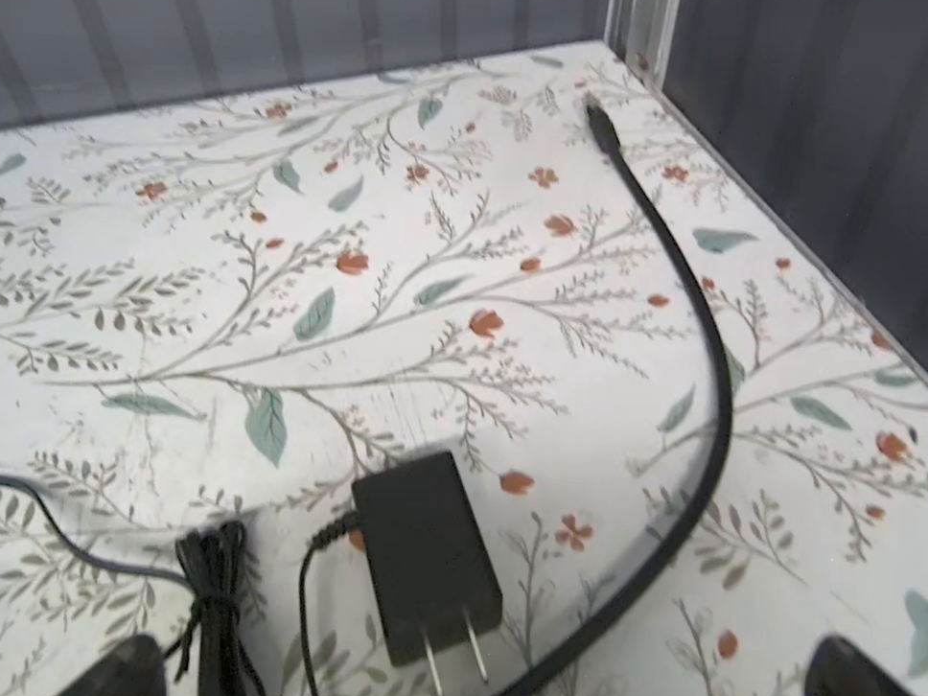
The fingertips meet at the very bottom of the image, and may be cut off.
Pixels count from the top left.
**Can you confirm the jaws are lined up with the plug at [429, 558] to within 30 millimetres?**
No.

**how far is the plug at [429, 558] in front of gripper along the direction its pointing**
Estimated 7.7 centimetres.

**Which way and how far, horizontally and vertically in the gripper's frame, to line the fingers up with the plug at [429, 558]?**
It's 1.6 centimetres to the left and 6.1 centimetres down.

